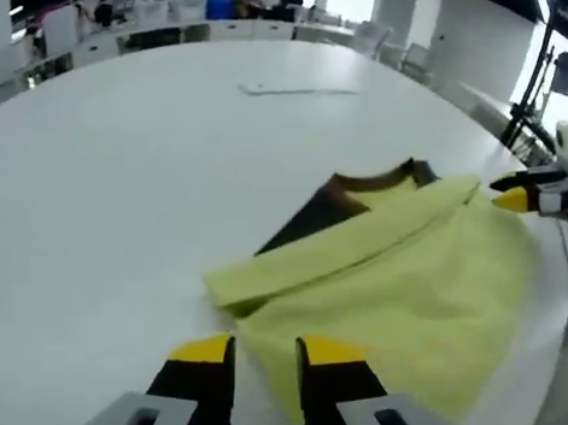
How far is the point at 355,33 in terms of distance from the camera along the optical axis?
2030 millimetres

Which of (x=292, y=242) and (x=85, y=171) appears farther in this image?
(x=85, y=171)

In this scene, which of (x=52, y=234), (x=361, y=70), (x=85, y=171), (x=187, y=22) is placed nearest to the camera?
(x=52, y=234)

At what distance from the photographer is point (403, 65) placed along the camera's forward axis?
113.96 inches

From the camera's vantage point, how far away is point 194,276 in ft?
0.514

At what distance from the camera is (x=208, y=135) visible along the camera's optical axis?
0.909 feet

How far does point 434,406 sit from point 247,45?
95.3 centimetres

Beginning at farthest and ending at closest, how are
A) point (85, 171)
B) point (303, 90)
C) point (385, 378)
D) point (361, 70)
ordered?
point (361, 70)
point (303, 90)
point (85, 171)
point (385, 378)

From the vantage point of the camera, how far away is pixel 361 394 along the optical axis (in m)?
0.063

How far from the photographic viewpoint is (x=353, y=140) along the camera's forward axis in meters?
0.320

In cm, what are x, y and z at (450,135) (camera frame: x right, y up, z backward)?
(35.4, 16.8, -44.3)

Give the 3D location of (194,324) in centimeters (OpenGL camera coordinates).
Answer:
(-5.2, -6.6, -13.4)

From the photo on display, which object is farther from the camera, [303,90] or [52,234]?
[303,90]

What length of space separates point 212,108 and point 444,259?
0.333m

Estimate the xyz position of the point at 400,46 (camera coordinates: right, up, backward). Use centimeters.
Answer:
(193.9, 271.2, -319.1)

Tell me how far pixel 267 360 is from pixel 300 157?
0.671 ft

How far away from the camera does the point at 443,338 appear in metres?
0.144

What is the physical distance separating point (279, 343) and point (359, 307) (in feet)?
0.188

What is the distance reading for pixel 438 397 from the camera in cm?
11.2

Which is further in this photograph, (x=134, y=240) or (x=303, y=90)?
(x=303, y=90)

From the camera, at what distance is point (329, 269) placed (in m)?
0.163

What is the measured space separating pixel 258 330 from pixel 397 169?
0.756 ft
